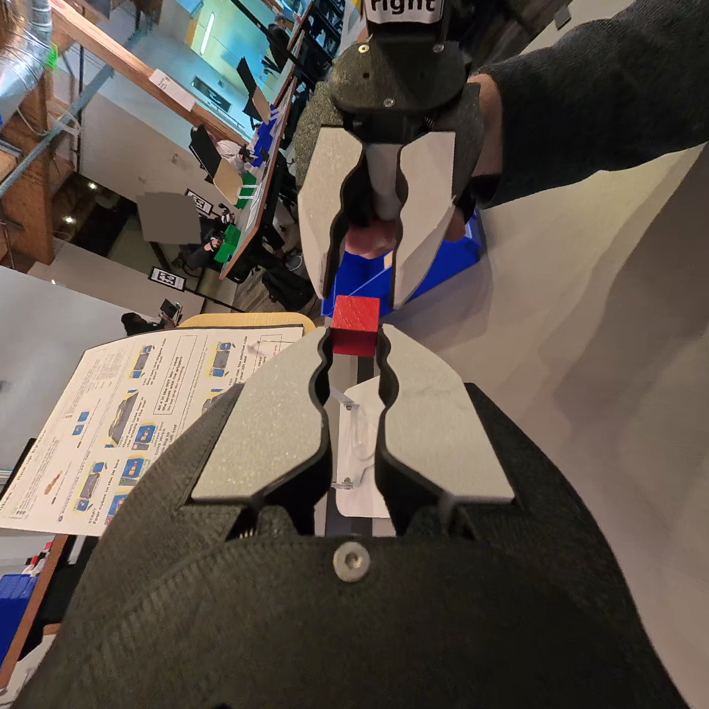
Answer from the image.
Let me know the depth of the surface at x=444, y=146. Answer in cm.
14.8
Would you say the red cube at x=356, y=324 lies more than 6.9 centimetres from where the camera is?
Yes
More than 200 centimetres between the camera and the surface at x=307, y=44?
Yes
What depth would a depth sensor at the camera report for the surface at x=674, y=578? Answer in cm.
22.0
How much distance separates the camera from the surface at x=67, y=561? Answer in cm.
109.7
How far is the surface at x=291, y=97 from me, looking through this camera? Answer in cm.
303.7
How far into the scene is the surface at x=485, y=293, counting from the camera? Answer in cm.
42.7
Depth of the surface at x=95, y=324 from the viewer? Answer in cm.
383.7
